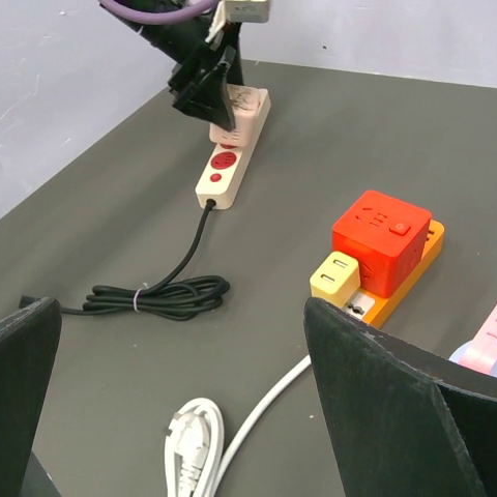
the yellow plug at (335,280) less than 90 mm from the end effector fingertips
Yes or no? no
